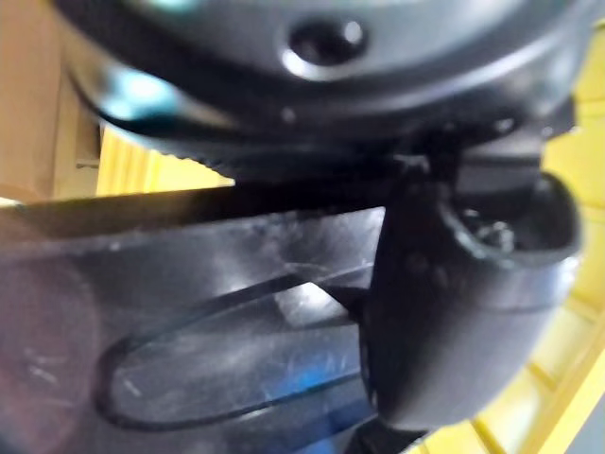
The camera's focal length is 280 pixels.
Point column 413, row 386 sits 6.3 cm from the camera.
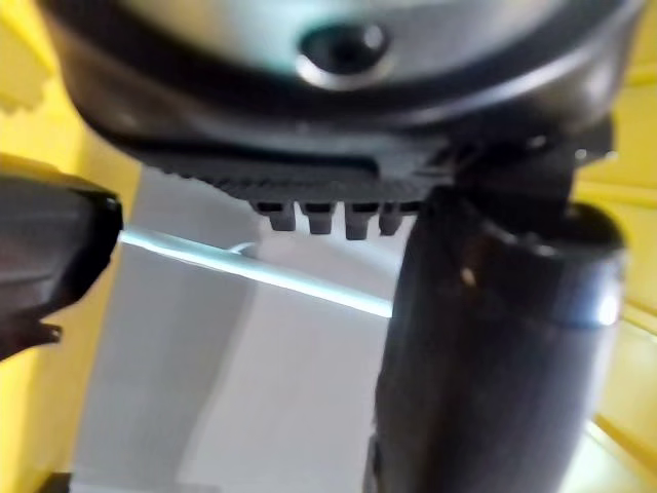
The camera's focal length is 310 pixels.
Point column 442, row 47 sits 4.4 cm from the camera.
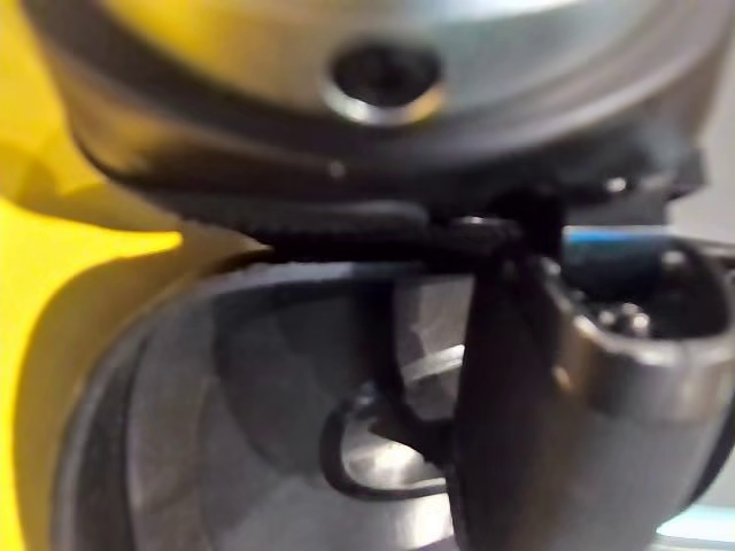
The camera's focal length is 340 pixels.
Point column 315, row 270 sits 7.4 cm from the camera.
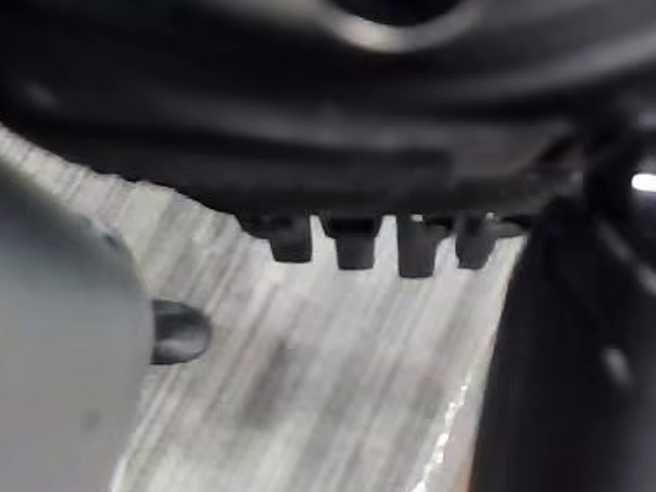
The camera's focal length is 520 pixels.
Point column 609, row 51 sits 4.5 cm from the camera.
